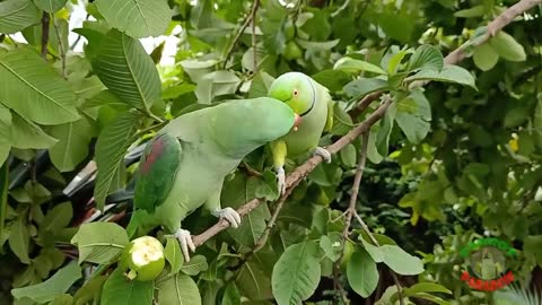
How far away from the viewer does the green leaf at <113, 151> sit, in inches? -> 55.1
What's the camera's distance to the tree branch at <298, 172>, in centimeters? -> 133.8
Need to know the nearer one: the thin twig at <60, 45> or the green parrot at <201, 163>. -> green parrot
